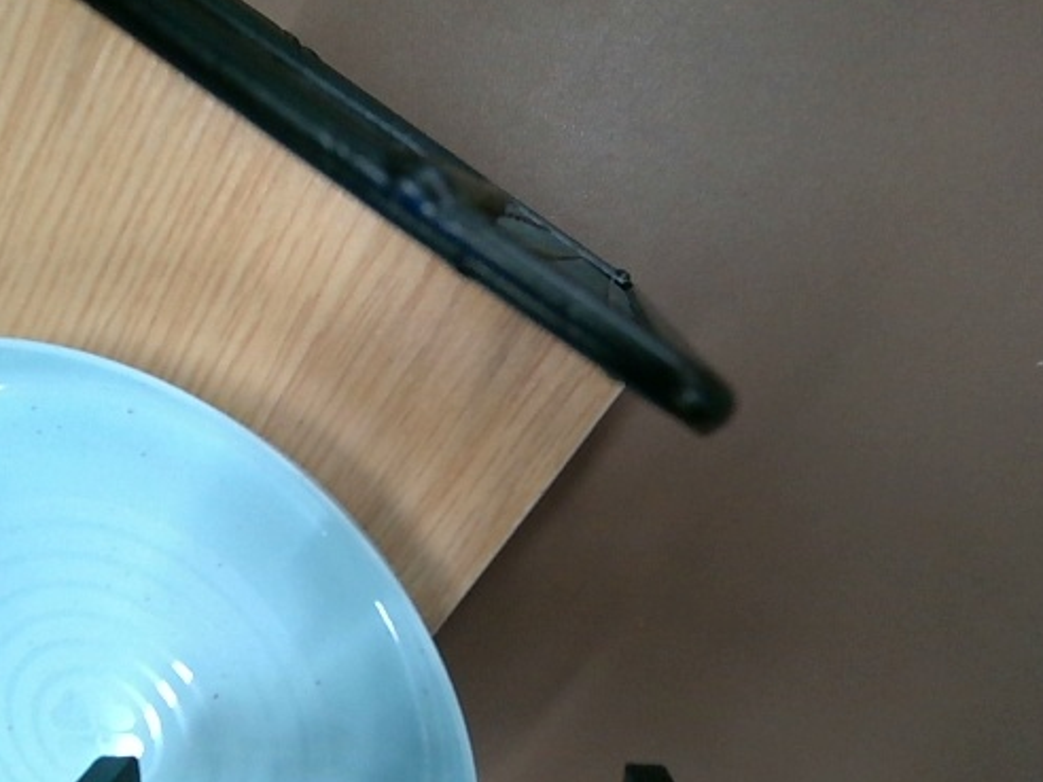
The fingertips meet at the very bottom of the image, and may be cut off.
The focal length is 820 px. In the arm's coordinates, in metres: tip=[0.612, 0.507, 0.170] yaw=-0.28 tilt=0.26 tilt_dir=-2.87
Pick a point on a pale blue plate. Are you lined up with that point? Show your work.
Pale blue plate: at (81, 649)
Where the gripper would land: (401, 756)
Offset right in the picture ≈ -0.075 m
Offset up in the picture ≈ 0.017 m
Picture right, in the arm's axes = (cos(yaw), sin(yaw)) = (cos(-0.28), sin(-0.28)) = (0.961, -0.276)
Picture up, in the arm's axes = (-sin(yaw), cos(yaw)) = (0.276, 0.961)
Move = offset right * picture right + offset up * picture up = -0.075 * (0.961, -0.276) + 0.017 * (0.276, 0.961) = (-0.067, 0.037) m
Goal = tip + move = (0.612, 0.507) + (-0.067, 0.037) = (0.545, 0.544) m
Distance to move = sqrt((-0.067)^2 + 0.037^2) = 0.077 m
Lined up (within 0.02 m)? 0.077 >= 0.02, so no
